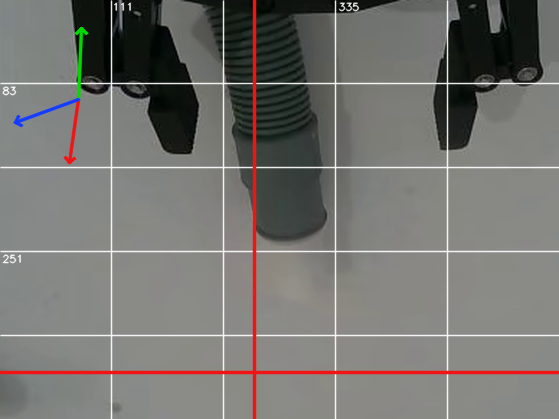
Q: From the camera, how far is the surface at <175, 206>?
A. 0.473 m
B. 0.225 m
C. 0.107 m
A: B
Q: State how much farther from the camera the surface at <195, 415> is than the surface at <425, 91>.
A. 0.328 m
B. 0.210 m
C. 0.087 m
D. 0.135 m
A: C
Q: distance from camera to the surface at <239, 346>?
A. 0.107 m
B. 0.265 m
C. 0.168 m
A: B
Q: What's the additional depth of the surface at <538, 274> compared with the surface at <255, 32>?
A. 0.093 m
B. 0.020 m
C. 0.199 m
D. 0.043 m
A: A
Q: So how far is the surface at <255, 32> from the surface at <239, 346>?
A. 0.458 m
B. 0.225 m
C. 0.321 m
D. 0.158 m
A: D
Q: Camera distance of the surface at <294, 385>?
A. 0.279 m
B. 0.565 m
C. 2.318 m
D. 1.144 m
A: A
